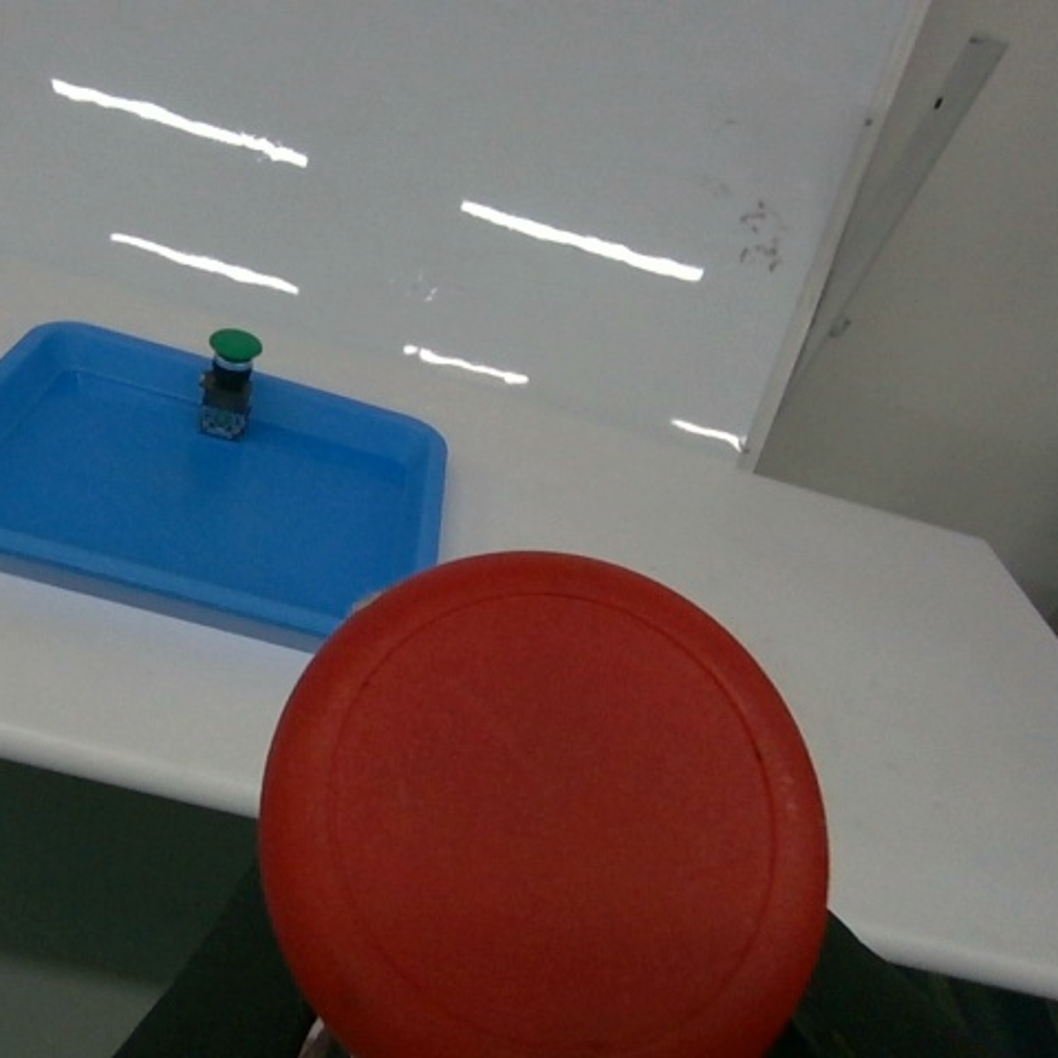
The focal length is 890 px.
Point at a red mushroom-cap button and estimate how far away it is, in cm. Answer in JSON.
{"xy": [545, 812], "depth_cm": 6.5}
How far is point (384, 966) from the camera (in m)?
0.054
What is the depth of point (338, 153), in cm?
78.5
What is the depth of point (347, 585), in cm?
57.9
